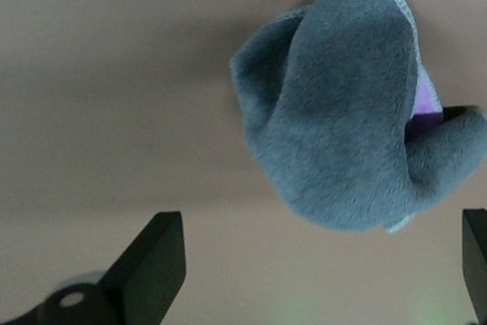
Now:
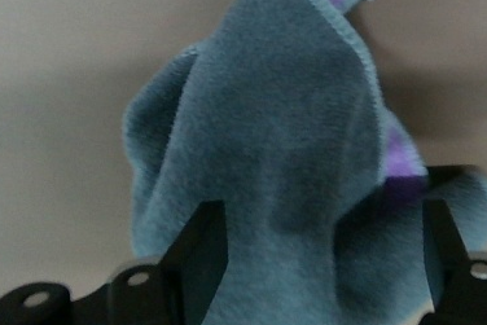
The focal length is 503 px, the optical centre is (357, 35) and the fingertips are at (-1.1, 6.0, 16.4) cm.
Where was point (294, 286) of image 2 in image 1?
[383, 165]
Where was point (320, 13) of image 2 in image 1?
out of view
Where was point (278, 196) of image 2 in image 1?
[367, 110]
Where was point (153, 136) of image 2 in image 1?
[260, 77]
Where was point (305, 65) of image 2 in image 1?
[377, 26]
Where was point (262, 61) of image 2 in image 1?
[350, 22]
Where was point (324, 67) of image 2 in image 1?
[389, 28]
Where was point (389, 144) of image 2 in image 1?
[420, 88]
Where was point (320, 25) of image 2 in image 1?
out of view
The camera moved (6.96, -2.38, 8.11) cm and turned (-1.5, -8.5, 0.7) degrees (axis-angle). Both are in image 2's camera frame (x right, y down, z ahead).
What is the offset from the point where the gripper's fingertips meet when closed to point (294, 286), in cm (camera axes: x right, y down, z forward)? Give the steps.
Match in image 1: (383, 165)
Lens distortion: small
Without the rotation = (383, 165) rotated by (1.5, 8.5, -0.7) degrees = (460, 153)
Parallax in x = 460 - 294 = 166 px
Pixels from centre = 460 - 357 = 103 px
Depth = (focal length × move right - pixels from centre × move ahead) / parallax = (503 × 6.96 - 103 × 8.11) / 166 = (3500.88 - 835.33) / 166 = 2665.55 / 166 = 16.1 cm
Right of the camera = (x - centre x) × depth / focal length = (294 - 357) × 16.1 / 503 = -2.0 cm
Down from the camera = (y - centre y) × depth / focal length = (286 - 35) × 16.1 / 503 = 8.0 cm
Offset = (right, down, depth) - fingertips = (-2.0, 8.0, 16.1) - (-1.1, 6.0, 16.4) = (-0.9, 2.0, -0.3) cm
Between the fingers? no
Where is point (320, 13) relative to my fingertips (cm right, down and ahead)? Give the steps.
Match in image 1: out of view, so can't triangulate
Estimated depth ≈ 18.3 cm
Right of the camera = (x - centre x) × depth / focal length = (320 - 357) × 18.3 / 503 = -1.3 cm
Down from the camera = (y - centre y) × depth / focal length = (13 - 35) × 18.3 / 503 = -0.8 cm
Offset = (right, down, depth) - fingertips = (-1.3, -0.8, 18.3) - (-1.1, 6.0, 16.4) = (-0.2, -6.8, 1.9) cm
Between the fingers? no
